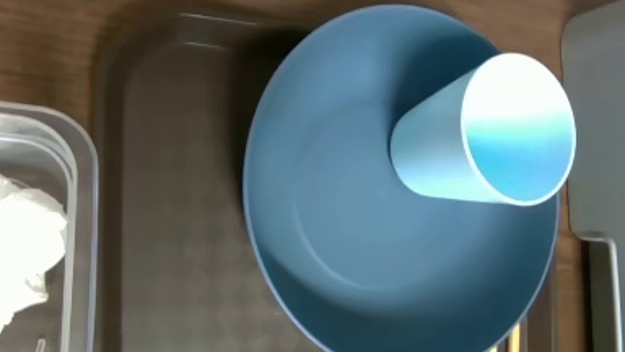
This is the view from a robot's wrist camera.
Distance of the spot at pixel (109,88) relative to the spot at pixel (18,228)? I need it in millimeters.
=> 96 mm
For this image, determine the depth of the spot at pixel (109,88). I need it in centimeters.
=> 27.4 cm
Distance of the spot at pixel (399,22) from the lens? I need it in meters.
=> 0.304 m
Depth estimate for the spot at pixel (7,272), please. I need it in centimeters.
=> 22.8 cm
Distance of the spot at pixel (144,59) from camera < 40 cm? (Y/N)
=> Y
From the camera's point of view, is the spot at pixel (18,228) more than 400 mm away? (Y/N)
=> N
